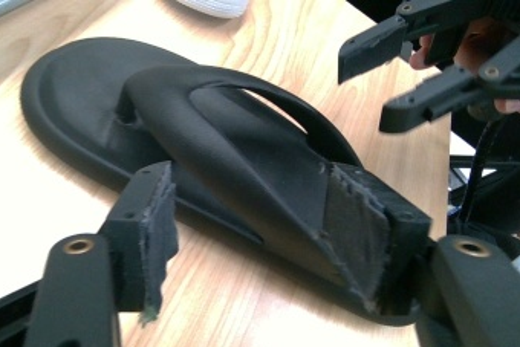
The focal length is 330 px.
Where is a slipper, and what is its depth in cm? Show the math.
Location: (130, 109)
Opposite edges: (206, 217), (273, 86)
Apparent size = sqrt((273 - 206)^2 + (217 - 86)^2) = 147 px
Physical size ≈ 8.9 cm
Depth = focal length * physical size / apparent size = 330 * 8.9 / 147 = 20.0 cm
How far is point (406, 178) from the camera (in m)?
0.301
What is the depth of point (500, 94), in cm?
15.8
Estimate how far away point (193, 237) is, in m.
0.199
